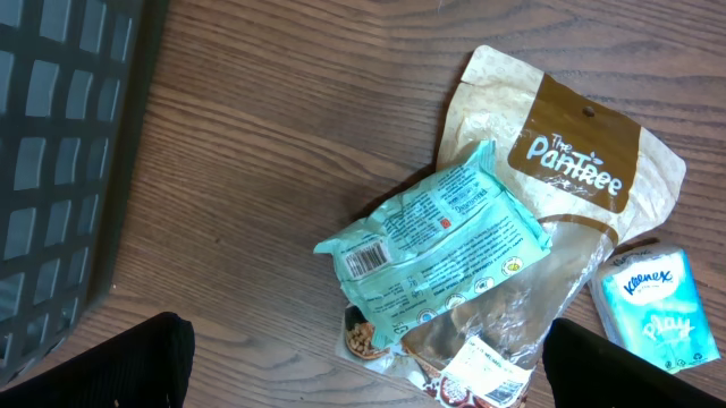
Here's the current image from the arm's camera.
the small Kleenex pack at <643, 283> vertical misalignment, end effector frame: 6.8 cm down
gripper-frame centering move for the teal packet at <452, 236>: 5.1 cm right; 3.8 cm down
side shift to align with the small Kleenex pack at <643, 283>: 17.0 cm right
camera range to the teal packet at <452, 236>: 21.4 cm
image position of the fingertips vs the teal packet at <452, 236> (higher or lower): lower
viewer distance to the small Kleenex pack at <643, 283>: 22.1 cm
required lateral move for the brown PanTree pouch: right
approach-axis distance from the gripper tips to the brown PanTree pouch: 12.1 cm
